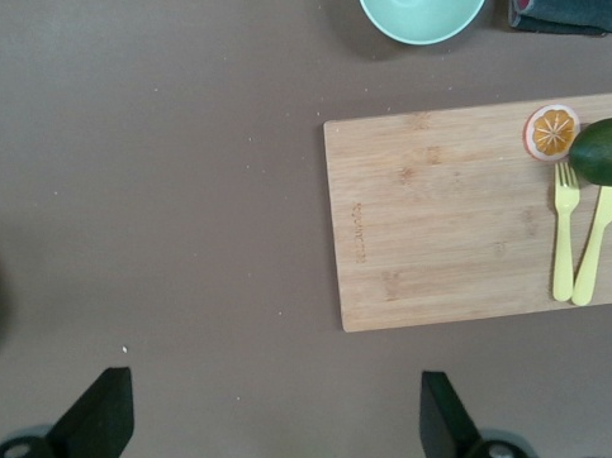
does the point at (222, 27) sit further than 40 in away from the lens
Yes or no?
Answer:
No
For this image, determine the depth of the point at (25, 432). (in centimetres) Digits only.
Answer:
61.6
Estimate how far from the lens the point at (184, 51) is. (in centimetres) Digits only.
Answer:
48.2
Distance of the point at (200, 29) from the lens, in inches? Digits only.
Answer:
18.8
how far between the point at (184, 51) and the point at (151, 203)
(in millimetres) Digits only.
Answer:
163
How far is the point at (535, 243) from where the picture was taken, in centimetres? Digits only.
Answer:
53.1
